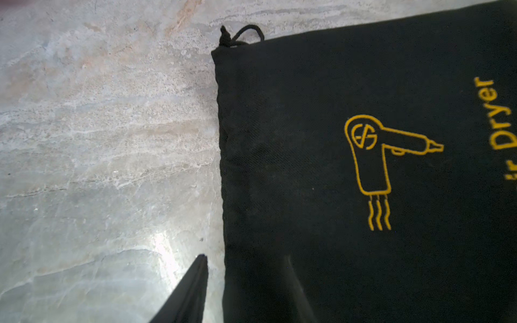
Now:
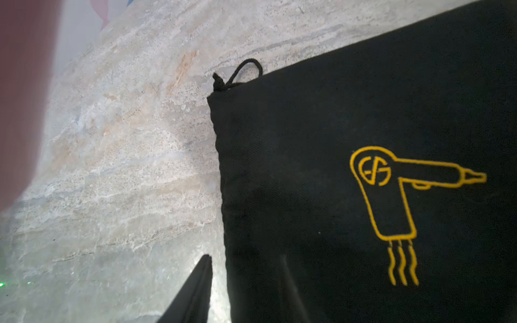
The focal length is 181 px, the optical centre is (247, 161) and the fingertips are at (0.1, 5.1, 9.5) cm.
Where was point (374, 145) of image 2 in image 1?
[366, 114]
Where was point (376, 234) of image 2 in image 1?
[360, 190]
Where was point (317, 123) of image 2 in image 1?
[319, 91]
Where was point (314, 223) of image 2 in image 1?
[310, 179]
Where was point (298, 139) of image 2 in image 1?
[301, 102]
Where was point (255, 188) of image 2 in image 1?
[258, 144]
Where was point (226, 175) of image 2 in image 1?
[230, 130]
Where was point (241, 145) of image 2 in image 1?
[245, 103]
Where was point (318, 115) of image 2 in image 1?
[320, 85]
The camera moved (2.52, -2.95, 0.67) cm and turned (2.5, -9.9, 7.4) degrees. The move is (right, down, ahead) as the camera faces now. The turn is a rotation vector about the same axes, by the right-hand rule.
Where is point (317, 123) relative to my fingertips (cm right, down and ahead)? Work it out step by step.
Same point in image 1: (319, 91)
Lens distortion: small, but non-square pixels can throw off triangulation
Depth by eye ≈ 13.2 cm
Right of the camera ≈ 5.2 cm
Down from the camera ≈ -2.6 cm
Offset = (right, down, depth) - fingertips = (5.2, -2.6, 13.2) - (0.1, 5.1, 9.5) = (5.1, -7.7, 3.7) cm
Between the fingers? no
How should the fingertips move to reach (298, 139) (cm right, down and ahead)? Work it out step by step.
Same point in image 1: (301, 102)
Lens distortion: small, but non-square pixels can throw off triangulation
Depth by eye ≈ 13.2 cm
Right of the camera = (x - centre x) · depth / focal length = (298 - 247) · 13.2 / 181 = 3.7 cm
Down from the camera = (y - centre y) · depth / focal length = (139 - 161) · 13.2 / 181 = -1.6 cm
Offset = (right, down, depth) - fingertips = (3.7, -1.6, 13.2) - (0.1, 5.1, 9.5) = (3.6, -6.7, 3.7) cm
Between the fingers? no
